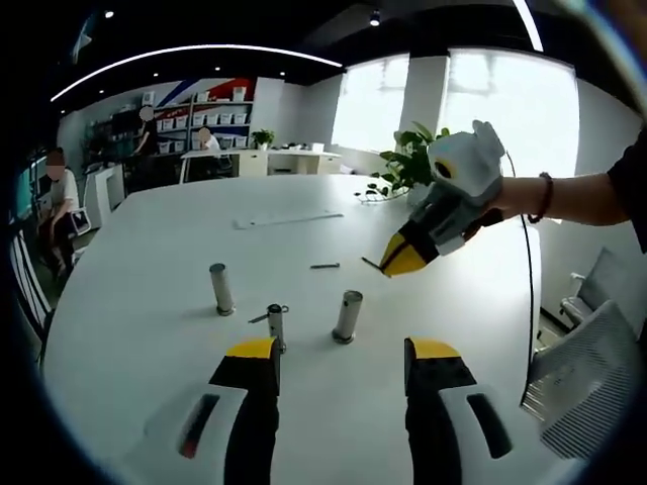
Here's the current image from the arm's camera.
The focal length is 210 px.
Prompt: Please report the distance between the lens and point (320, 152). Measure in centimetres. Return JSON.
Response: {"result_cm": 381.9}

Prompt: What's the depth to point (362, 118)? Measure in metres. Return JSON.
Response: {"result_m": 3.476}

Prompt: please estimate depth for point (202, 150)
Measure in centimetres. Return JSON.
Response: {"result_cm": 293.7}

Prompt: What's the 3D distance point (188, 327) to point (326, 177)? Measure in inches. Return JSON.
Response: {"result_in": 42.0}

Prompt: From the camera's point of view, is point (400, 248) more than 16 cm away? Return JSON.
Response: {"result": true}

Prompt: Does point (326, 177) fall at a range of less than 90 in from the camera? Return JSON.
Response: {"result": true}

